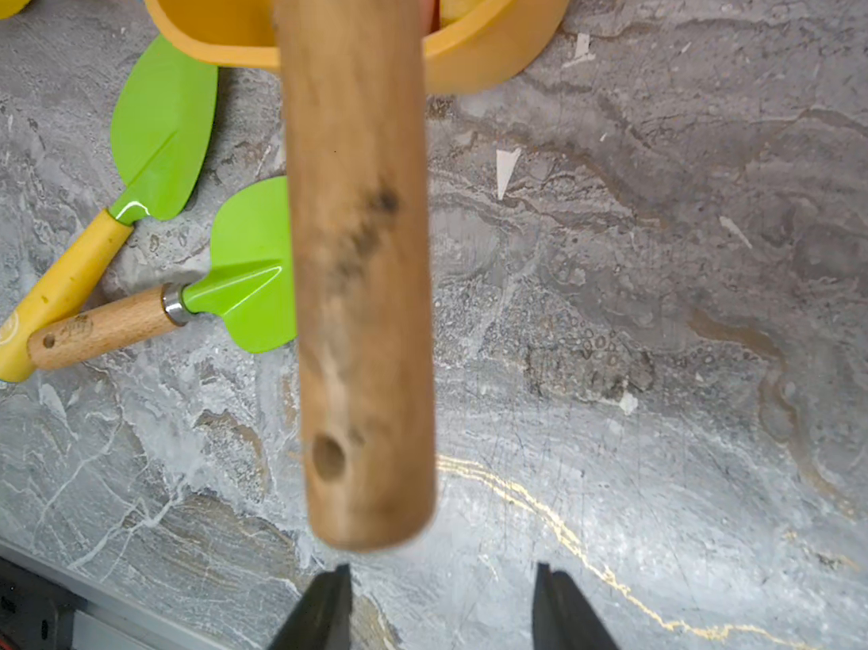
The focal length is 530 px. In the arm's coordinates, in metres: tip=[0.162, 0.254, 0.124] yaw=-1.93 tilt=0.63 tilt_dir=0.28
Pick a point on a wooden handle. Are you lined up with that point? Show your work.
Wooden handle: pixel (130, 320)
Where the gripper would land, going straight down: (573, 449)
Offset right in the image: about -0.208 m
Offset up in the image: about 0.044 m
Image right, in the arm's axes = (cos(yaw), sin(yaw)) = (cos(-1.93), sin(-1.93)) = (-0.352, -0.936)
Image up, in the arm's axes = (-sin(yaw), cos(yaw)) = (0.936, -0.352)
Move = offset right * image right + offset up * image up = -0.208 * (-0.352, -0.936) + 0.044 * (0.936, -0.352) = (0.114, 0.179) m
Goal = tip + move = (0.162, 0.254) + (0.114, 0.179) = (0.276, 0.433) m
Length of the move = sqrt(0.114^2 + 0.179^2) = 0.212 m
Lined up (within 0.02 m)? 0.212 >= 0.02, so no
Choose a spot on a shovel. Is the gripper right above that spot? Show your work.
Shovel: pixel (162, 119)
Where the gripper would land, going straight down: (573, 449)
Offset right in the image: about -0.207 m
Offset up in the image: about 0.140 m
Image right, in the arm's axes = (cos(yaw), sin(yaw)) = (cos(-1.93), sin(-1.93)) = (-0.352, -0.936)
Image up, in the arm's axes = (-sin(yaw), cos(yaw)) = (0.936, -0.352)
Move = offset right * image right + offset up * image up = -0.207 * (-0.352, -0.936) + 0.140 * (0.936, -0.352) = (0.204, 0.144) m
Goal = tip + move = (0.162, 0.254) + (0.204, 0.144) = (0.366, 0.398) m
Length of the move = sqrt(0.204^2 + 0.144^2) = 0.250 m
Lined up (within 0.02 m)? 0.250 >= 0.02, so no
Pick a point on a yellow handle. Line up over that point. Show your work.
Yellow handle: pixel (56, 297)
Where the gripper would land, going straight down: (573, 449)
Offset right in the image: about -0.261 m
Offset up in the image: about 0.055 m
Image right, in the arm's axes = (cos(yaw), sin(yaw)) = (cos(-1.93), sin(-1.93)) = (-0.352, -0.936)
Image up, in the arm's axes = (-sin(yaw), cos(yaw)) = (0.936, -0.352)
Move = offset right * image right + offset up * image up = -0.261 * (-0.352, -0.936) + 0.055 * (0.936, -0.352) = (0.143, 0.225) m
Goal = tip + move = (0.162, 0.254) + (0.143, 0.225) = (0.305, 0.479) m
Length of the move = sqrt(0.143^2 + 0.225^2) = 0.267 m
Already lined up (within 0.02 m)? 0.267 >= 0.02, so no
